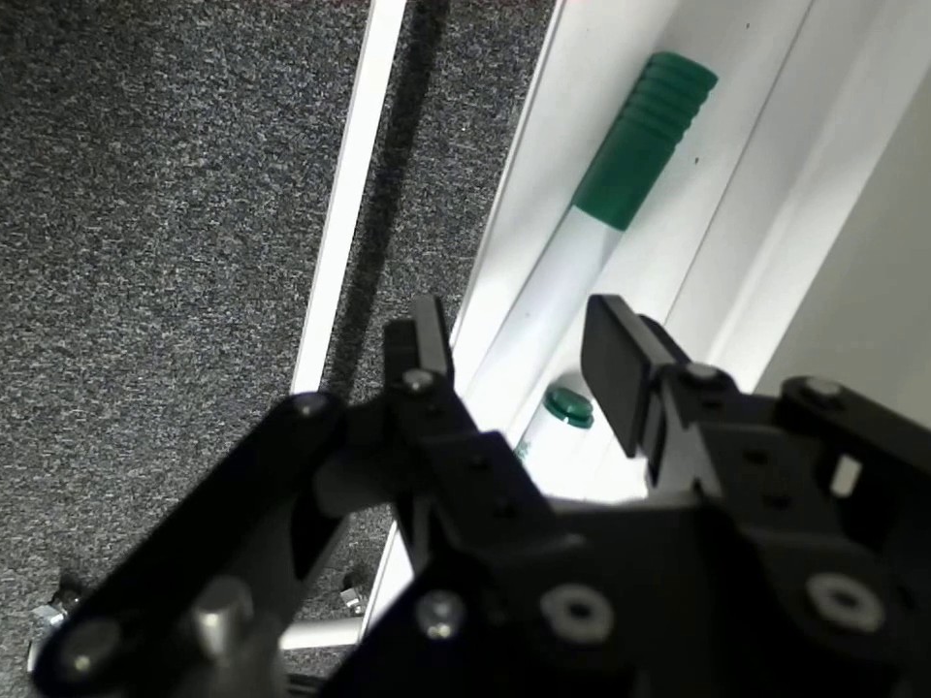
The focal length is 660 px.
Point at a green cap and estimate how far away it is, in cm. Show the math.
Pixel: (675, 83)
Endpoints: (615, 122), (671, 155)
Apparent size = √((671 - 615)² + (155 - 122)²) = 65 px
Real size ≈ 1.7 cm
Depth = focal length × real size / apparent size = 660 × 1.7 / 65 = 17.3 cm
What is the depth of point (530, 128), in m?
0.173
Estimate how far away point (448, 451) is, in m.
0.104
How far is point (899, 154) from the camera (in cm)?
43.8
